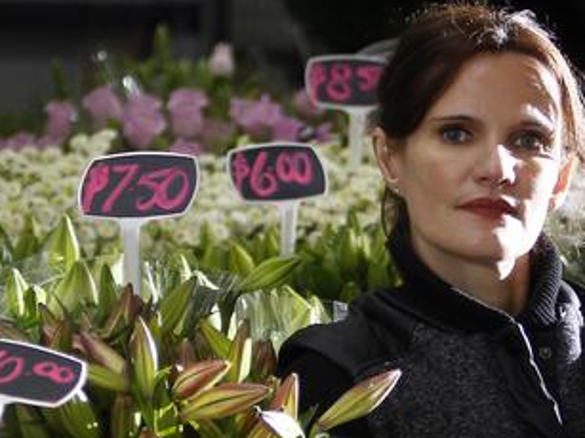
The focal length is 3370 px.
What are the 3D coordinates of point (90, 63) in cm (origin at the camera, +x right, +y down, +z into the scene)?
(-43, -33, 716)

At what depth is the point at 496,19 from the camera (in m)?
3.90

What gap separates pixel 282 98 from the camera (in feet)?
23.8

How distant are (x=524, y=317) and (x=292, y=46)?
7342 millimetres

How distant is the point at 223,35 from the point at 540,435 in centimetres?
877

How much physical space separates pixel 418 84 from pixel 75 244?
767mm

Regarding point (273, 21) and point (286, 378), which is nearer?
point (286, 378)

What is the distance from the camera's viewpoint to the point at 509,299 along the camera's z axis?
12.9 feet

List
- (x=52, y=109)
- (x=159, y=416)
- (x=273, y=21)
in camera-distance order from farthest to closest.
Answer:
1. (x=273, y=21)
2. (x=52, y=109)
3. (x=159, y=416)

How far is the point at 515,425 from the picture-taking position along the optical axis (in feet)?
12.2

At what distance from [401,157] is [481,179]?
211 millimetres

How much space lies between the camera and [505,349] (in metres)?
3.79

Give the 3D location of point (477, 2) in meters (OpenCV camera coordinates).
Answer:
(0.22, -0.26, 4.10)

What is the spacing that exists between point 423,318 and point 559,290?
0.67 ft

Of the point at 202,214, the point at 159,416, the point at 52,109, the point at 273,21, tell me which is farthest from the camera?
the point at 273,21

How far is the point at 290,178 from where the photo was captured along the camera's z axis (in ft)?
15.5

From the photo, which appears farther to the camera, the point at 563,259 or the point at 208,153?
the point at 208,153

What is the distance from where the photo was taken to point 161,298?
13.6ft

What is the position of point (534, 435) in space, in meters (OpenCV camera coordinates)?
(0.27, 0.24, 3.74)

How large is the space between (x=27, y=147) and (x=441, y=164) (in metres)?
2.55

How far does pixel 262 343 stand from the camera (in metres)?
3.65

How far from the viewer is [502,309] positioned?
12.8 feet
